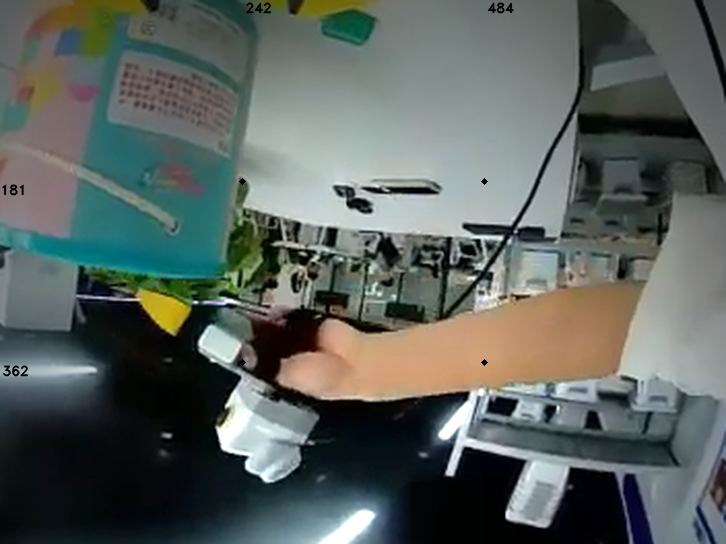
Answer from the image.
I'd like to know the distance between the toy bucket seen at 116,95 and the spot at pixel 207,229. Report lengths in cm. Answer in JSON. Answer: {"result_cm": 10.7}
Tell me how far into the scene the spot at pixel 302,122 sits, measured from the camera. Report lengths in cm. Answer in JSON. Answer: {"result_cm": 54.4}
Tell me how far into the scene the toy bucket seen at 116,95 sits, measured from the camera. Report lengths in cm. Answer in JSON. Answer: {"result_cm": 20.8}
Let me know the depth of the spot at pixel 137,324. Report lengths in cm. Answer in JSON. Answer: {"result_cm": 507.0}
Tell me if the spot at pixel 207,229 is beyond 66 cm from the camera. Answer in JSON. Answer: {"result": false}
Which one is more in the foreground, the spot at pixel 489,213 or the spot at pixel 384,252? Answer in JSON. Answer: {"result": "spot at pixel 489,213"}
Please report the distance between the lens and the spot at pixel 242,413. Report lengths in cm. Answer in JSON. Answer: {"result_cm": 33.8}
